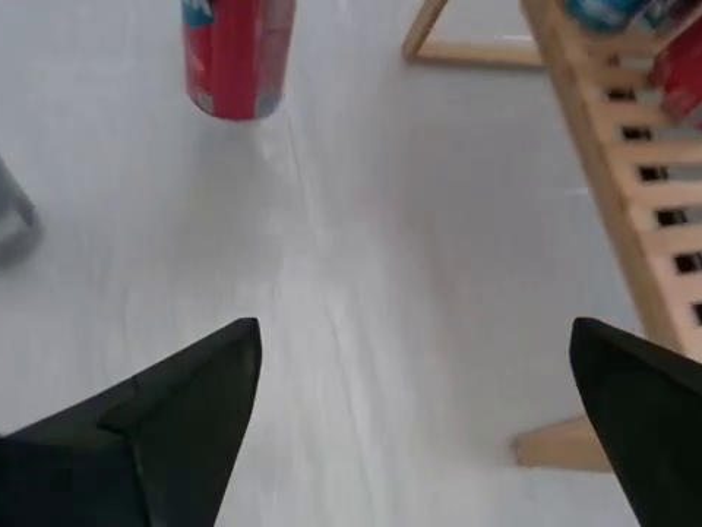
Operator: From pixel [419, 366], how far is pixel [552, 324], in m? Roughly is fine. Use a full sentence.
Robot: Pixel [419, 366] and pixel [552, 324] sit about 0.13m from each other.
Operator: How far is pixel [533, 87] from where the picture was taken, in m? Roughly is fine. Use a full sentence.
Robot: The camera is separated from pixel [533, 87] by 0.50m.
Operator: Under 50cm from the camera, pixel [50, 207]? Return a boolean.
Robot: true
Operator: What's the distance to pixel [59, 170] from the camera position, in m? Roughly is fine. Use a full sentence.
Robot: The range from the camera to pixel [59, 170] is 0.34m.
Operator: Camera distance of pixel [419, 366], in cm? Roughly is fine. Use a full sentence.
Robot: The estimated depth of pixel [419, 366] from the camera is 36cm.
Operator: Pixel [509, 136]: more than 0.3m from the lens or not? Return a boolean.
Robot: true
